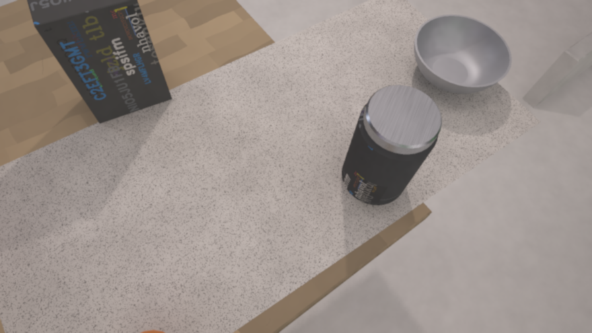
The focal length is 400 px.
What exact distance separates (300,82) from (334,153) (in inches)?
4.83

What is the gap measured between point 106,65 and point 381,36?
1.302 ft

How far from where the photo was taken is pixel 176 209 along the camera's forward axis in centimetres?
47.3

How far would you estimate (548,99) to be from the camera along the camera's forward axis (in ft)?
4.627

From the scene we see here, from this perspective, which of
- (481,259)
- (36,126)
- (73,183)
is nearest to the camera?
(73,183)

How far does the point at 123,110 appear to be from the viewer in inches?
20.49

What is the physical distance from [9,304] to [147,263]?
0.140m

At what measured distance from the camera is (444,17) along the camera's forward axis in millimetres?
583

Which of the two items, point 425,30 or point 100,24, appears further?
point 425,30

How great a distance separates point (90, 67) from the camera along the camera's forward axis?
17.46 inches

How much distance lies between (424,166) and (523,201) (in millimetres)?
879

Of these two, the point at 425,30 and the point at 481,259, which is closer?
the point at 425,30

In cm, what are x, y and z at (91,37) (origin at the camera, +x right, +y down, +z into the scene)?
(-21.1, -13.3, 41.4)

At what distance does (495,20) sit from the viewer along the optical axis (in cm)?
158.5

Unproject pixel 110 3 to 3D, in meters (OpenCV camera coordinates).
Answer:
(-0.183, -0.161, 0.396)

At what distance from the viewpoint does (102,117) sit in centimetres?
51.3

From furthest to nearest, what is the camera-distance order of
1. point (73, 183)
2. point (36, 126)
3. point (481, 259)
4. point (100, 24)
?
point (481, 259), point (36, 126), point (73, 183), point (100, 24)

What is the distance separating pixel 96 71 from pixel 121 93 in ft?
0.158

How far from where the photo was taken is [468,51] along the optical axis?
60.2 centimetres

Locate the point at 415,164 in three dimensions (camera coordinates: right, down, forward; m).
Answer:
(0.119, -0.002, 0.399)

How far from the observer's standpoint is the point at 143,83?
49.8cm

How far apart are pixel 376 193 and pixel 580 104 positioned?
1.339 meters
